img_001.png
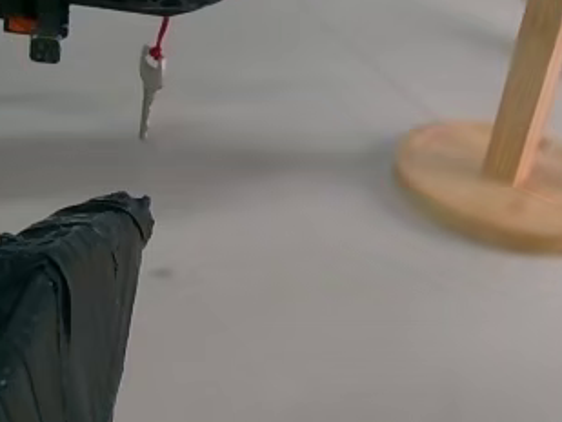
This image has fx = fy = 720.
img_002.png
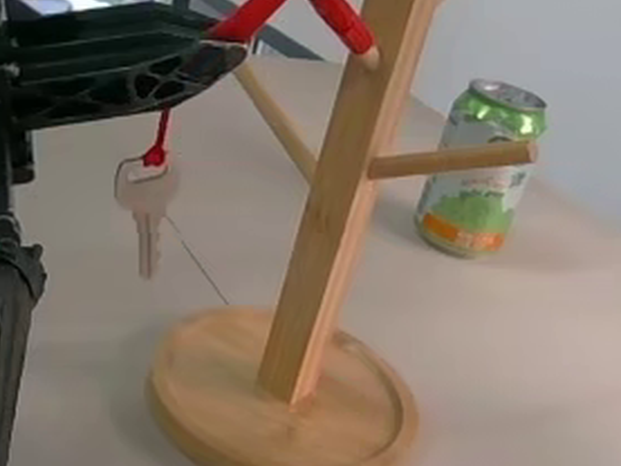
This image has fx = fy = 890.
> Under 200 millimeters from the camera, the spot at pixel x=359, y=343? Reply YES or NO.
NO
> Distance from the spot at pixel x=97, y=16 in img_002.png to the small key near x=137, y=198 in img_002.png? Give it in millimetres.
Approximately 79 millimeters.
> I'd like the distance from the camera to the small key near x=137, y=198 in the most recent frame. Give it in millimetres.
About 325 millimeters from the camera.
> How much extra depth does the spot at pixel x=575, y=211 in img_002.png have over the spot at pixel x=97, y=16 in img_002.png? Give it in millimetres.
Close to 442 millimeters.
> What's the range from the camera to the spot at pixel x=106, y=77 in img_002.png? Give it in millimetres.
Maybe 260 millimeters.
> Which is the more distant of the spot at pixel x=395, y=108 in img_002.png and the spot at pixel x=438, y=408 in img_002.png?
The spot at pixel x=438, y=408 in img_002.png is the more distant one.
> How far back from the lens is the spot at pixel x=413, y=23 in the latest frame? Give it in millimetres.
Maybe 319 millimeters.
